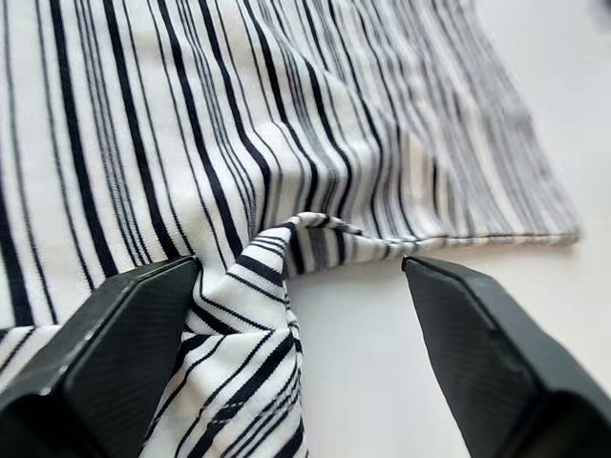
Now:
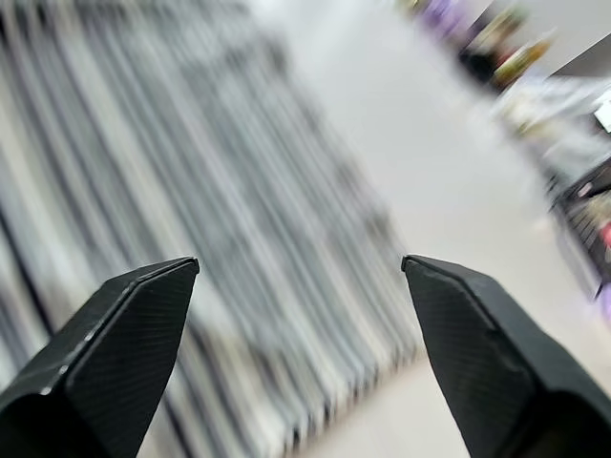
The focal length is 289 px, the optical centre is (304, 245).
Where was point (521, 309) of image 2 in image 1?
on the gripper
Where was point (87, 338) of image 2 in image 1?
on the gripper
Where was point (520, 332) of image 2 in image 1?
on the gripper
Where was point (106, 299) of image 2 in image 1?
on the gripper
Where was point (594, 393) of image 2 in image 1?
on the gripper
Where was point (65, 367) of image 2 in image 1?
on the gripper
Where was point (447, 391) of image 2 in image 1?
on the gripper
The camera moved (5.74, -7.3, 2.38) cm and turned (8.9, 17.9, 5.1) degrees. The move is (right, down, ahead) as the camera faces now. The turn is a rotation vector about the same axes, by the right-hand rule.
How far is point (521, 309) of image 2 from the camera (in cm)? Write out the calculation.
Same point in image 1: it moves with the camera, so can't triangulate
Estimated depth ≈ 6.0 cm
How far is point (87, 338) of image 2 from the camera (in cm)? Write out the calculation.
Same point in image 1: it moves with the camera, so can't triangulate
Estimated depth ≈ 5.5 cm
